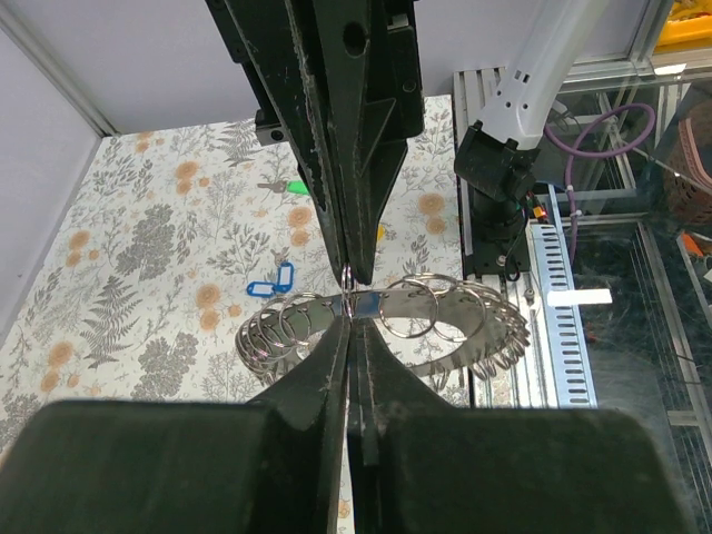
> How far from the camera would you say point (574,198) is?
about 23.4 in
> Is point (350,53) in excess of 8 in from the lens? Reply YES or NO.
NO
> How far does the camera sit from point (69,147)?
about 33.2 in
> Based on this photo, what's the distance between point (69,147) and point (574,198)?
about 36.1 in
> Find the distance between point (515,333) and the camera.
about 7.5 in
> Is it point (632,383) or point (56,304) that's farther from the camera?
point (56,304)
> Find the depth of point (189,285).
about 25.7 in
